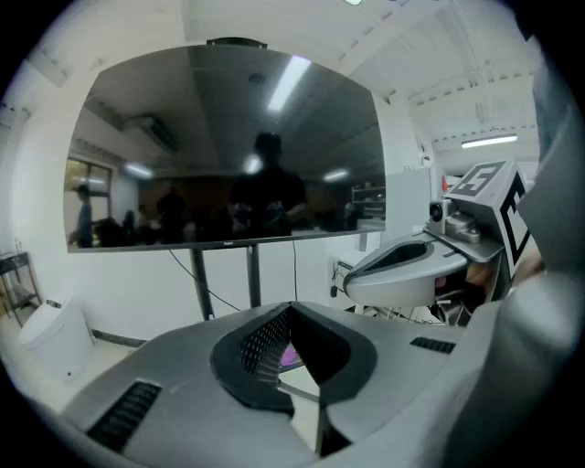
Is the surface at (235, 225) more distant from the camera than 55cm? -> no
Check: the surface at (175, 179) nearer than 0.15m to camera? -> no
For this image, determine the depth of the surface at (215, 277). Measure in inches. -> Looks like 33.1in.
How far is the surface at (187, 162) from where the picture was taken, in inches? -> Its depth is about 10.7in.
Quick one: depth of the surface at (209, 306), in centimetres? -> It's 47.9cm away.
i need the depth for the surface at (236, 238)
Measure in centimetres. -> It's roughly 34.0cm from the lens.
